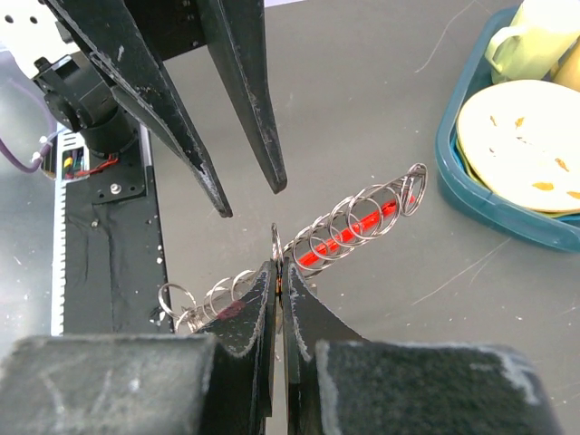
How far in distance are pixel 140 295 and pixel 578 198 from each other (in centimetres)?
52.2

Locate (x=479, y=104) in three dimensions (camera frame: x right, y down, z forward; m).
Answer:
(0.255, -0.155, 0.472)

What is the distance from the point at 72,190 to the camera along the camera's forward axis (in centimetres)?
46.7

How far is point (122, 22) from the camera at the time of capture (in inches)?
3.97

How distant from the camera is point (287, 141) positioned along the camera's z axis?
507 mm

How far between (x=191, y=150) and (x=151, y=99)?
0.068ft

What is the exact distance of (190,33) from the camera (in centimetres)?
15.2

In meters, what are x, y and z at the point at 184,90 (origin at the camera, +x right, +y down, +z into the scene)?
(-0.166, -0.205, 0.557)

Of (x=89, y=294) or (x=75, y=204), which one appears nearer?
(x=89, y=294)

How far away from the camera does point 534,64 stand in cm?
48.4

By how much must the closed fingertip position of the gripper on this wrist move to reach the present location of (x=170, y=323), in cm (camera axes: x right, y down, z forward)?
(-12.8, 9.5, 24.4)

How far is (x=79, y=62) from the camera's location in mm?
373

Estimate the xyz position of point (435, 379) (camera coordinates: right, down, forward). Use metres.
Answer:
(0.013, 0.014, 0.032)

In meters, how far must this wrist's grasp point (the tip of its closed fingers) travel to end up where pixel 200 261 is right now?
0.298

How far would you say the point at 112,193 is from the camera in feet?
1.512

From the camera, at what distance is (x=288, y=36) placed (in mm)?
612

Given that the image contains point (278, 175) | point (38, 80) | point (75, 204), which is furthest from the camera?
point (75, 204)

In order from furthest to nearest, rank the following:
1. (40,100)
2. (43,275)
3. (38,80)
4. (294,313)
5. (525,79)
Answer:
1. (40,100)
2. (525,79)
3. (43,275)
4. (38,80)
5. (294,313)

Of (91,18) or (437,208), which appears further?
(437,208)

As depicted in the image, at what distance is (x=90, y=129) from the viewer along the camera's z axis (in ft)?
1.421

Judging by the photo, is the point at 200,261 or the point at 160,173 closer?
the point at 200,261

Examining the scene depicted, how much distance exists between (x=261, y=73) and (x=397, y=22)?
62.4cm

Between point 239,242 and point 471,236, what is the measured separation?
0.944 feet

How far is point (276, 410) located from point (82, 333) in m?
0.368

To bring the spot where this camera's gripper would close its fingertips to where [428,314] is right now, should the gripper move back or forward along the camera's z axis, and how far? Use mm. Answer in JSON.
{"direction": "forward", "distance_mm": 247}

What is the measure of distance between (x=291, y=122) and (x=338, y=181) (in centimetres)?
12.1

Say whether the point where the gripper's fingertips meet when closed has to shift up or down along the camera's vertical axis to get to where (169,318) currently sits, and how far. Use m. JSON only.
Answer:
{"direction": "down", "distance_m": 0.089}
